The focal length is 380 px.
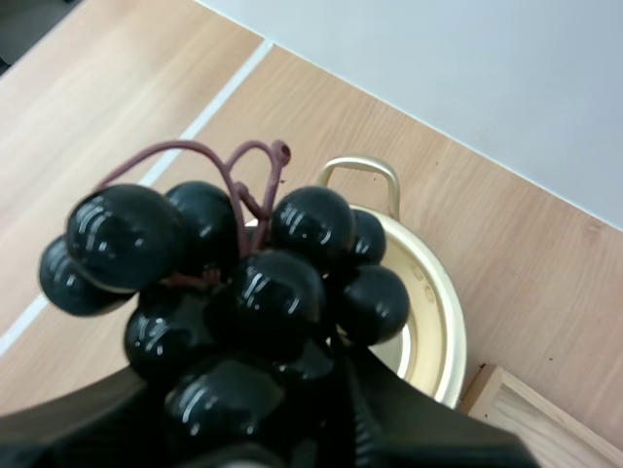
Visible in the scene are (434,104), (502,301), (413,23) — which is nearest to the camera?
(413,23)

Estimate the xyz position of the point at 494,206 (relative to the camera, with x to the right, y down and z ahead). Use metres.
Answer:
(0.148, -0.026, 0.307)

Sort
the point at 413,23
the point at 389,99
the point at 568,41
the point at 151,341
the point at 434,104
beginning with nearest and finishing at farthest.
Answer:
the point at 151,341, the point at 568,41, the point at 413,23, the point at 434,104, the point at 389,99

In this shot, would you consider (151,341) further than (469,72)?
No

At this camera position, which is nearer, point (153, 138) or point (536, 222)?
point (536, 222)

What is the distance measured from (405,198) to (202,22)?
0.289 m

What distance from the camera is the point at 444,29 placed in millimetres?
246

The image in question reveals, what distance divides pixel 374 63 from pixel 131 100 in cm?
24.2

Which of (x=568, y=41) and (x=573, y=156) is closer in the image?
(x=568, y=41)

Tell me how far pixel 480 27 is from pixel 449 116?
0.089 m

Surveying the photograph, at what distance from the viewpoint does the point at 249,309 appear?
3.27 inches

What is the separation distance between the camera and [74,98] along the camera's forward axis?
38.4 cm

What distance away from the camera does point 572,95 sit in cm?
22.7

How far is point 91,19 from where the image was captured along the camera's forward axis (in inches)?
16.44

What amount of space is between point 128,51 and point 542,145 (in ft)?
1.333

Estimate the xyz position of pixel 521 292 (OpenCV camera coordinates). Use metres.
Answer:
(0.157, 0.041, 0.284)

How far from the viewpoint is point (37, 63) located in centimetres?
40.4

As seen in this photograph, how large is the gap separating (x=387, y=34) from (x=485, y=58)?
76mm

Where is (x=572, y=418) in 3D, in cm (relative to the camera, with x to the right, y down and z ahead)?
(16.2, 11.3, 23.4)

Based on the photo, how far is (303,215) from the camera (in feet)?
0.318

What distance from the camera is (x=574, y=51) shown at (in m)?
0.204

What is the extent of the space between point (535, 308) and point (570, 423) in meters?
0.078

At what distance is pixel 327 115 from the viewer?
34.9 cm
